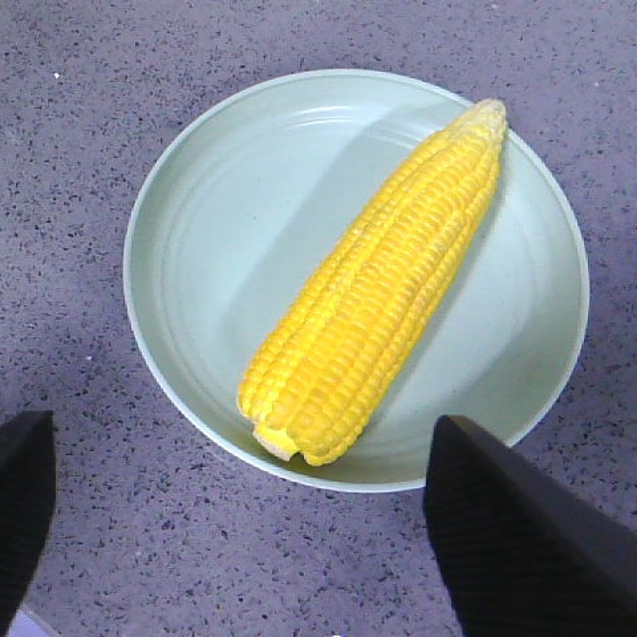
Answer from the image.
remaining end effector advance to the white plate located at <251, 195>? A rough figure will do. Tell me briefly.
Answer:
0.21 m ahead.
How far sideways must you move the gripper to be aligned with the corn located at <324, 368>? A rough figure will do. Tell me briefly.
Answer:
About 0.03 m to the right, I think.
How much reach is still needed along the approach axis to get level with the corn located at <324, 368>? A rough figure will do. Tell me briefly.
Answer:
I'd say 0.11 m.
